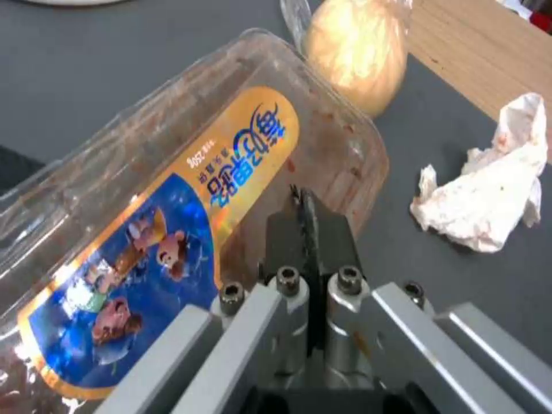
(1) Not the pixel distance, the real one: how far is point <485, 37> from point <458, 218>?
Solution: about 256 millimetres
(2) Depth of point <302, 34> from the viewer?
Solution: about 250 millimetres
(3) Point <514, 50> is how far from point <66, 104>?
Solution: about 439 millimetres
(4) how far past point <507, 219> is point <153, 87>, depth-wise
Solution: about 37 millimetres
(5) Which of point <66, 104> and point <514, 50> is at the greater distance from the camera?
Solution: point <514, 50>
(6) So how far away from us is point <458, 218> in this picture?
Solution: about 166 millimetres
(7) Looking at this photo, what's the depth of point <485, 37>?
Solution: about 322 millimetres
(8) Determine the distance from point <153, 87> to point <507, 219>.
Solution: about 232 millimetres
